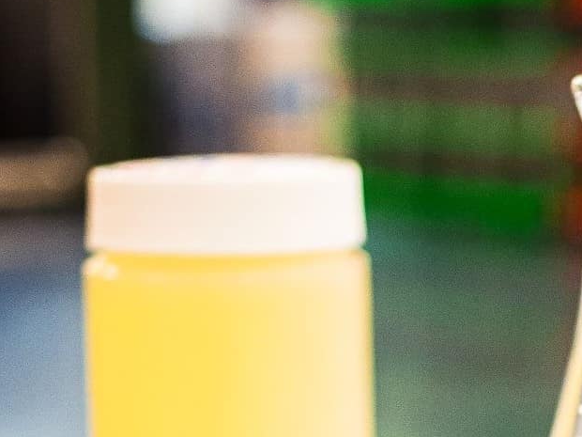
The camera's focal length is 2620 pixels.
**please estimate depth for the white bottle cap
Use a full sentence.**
From where the picture was taken, the white bottle cap is about 39 centimetres away.

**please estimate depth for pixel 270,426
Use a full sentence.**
From where the picture was taken, pixel 270,426 is about 40 centimetres away.

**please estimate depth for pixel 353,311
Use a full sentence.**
From where the picture was taken, pixel 353,311 is about 41 centimetres away.

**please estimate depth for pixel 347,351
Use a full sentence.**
From where the picture was taken, pixel 347,351 is about 41 centimetres away.

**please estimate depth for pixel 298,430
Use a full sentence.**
From where the picture was taken, pixel 298,430 is about 40 centimetres away.

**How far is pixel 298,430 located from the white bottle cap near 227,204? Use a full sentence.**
In the real scene, pixel 298,430 and the white bottle cap near 227,204 are separated by 4 centimetres, point to point.

